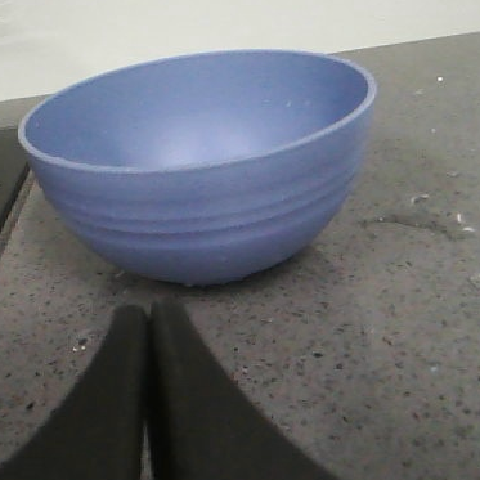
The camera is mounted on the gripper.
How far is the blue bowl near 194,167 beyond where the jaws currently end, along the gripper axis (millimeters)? 97 millimeters
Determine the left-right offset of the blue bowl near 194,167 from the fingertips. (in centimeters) 1.5 centimeters to the right
